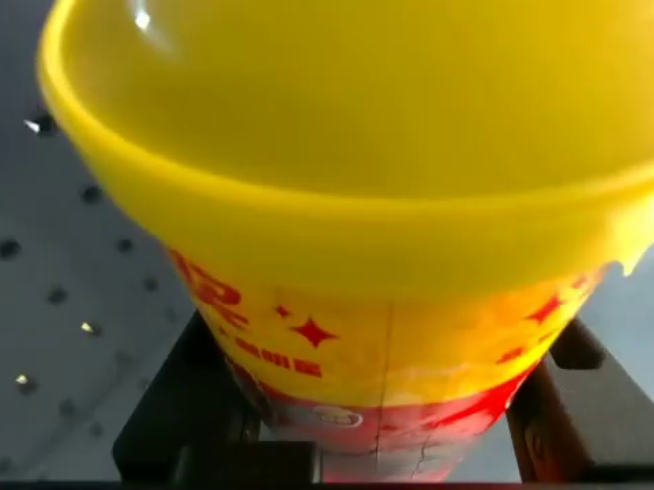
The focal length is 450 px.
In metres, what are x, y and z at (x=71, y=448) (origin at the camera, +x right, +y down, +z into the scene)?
(-0.116, 0.093, 0.206)

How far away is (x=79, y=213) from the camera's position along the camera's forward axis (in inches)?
6.07

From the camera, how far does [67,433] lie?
7.91 inches

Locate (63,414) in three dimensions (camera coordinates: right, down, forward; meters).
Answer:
(-0.112, 0.072, 0.192)

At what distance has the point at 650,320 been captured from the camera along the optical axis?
0.25 m

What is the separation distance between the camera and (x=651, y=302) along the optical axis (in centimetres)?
25.4

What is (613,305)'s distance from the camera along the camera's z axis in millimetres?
255

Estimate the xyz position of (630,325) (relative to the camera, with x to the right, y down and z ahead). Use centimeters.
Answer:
(17.1, 4.6, 24.6)

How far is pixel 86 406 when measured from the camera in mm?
200

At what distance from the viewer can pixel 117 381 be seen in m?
0.21

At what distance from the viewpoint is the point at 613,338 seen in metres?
0.24

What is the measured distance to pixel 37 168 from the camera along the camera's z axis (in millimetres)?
138
